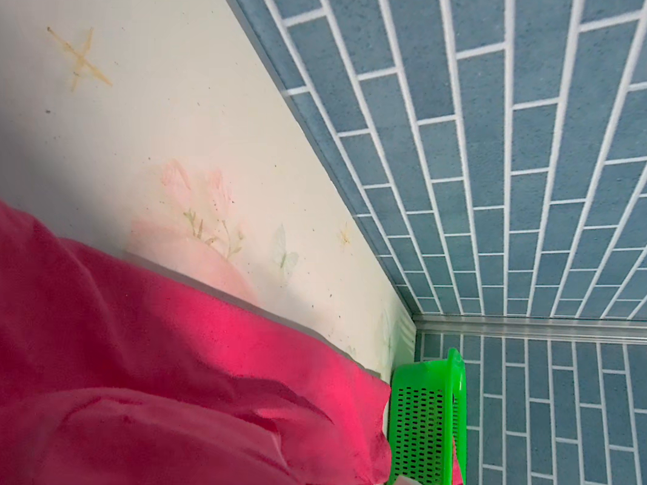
Is the spot at pixel [257, 202] out past 700 millimeters from the camera? True or false? Answer: False.
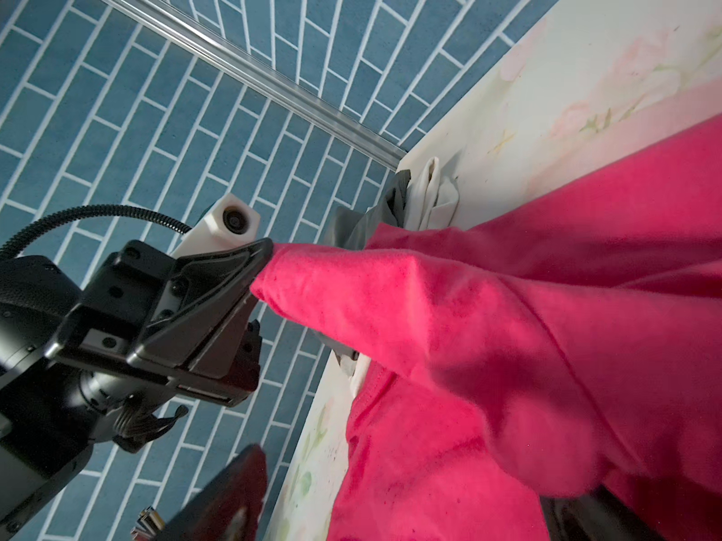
Is the spot at pixel [481, 207] out past 370 millimeters from the camera? True or false? Answer: False.
